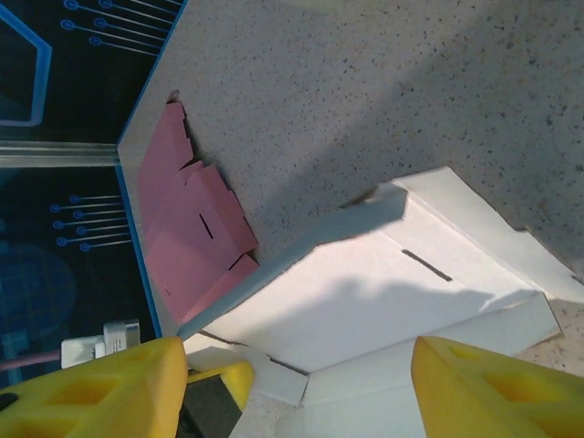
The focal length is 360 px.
Is the camera more than 0.3 meters away from pixel (491, 246)? True or false? False.
What's the z-distance of pixel (207, 31) from the camera in metres? Number only. 0.463
Pixel (162, 27) — depth in metres? Number only. 0.559
Which of these is closer to the viewer: pixel (428, 419) or pixel (329, 85)? pixel (428, 419)
Is the gap between the camera and pixel (207, 103) smaller than 0.91 meters? True or false? True.
depth from camera for pixel (405, 419)
Measure in metres. Number only. 0.243
